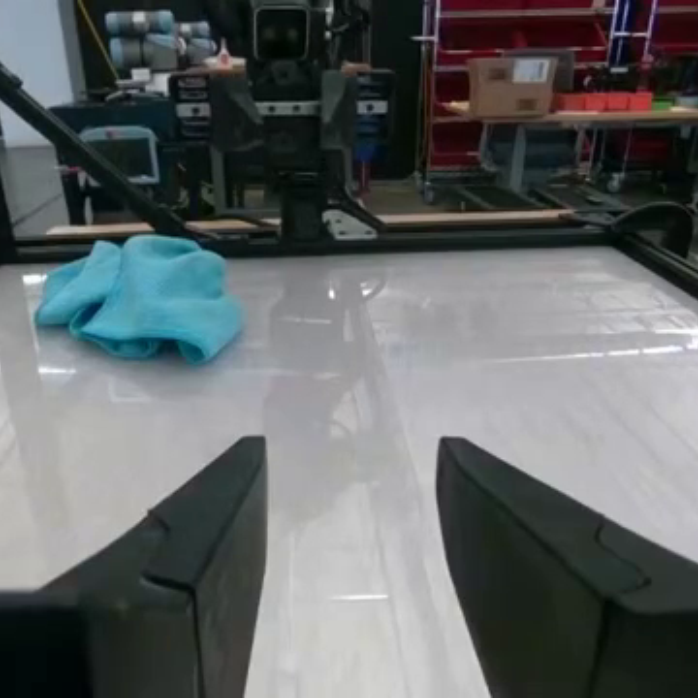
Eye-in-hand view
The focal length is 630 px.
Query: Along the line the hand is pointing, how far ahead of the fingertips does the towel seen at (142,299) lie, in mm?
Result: It's 362 millimetres.
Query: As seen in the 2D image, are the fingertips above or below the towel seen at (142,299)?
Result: The fingertips appear below the towel seen at (142,299) in the 2D image.
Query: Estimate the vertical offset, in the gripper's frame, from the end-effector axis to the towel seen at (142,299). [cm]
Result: Go 7.5 centimetres down.
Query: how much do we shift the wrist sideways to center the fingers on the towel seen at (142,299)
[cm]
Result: Probably 12.8 centimetres to the left.
